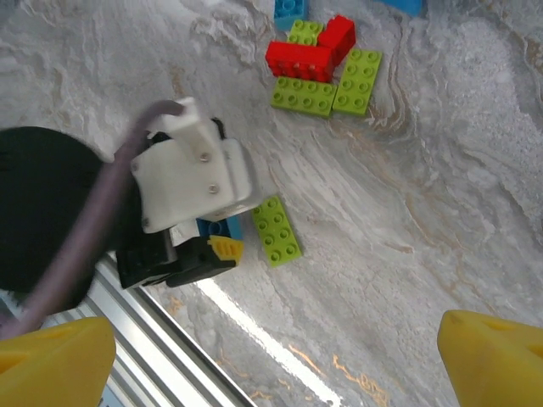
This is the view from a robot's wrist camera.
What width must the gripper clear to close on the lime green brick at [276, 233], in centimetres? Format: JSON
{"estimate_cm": 3.1}
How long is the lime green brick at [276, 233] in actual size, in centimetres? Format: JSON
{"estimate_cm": 6.2}
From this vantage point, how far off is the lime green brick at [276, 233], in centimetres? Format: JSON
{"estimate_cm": 31.7}
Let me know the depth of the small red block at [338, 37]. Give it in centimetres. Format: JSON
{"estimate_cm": 30.8}
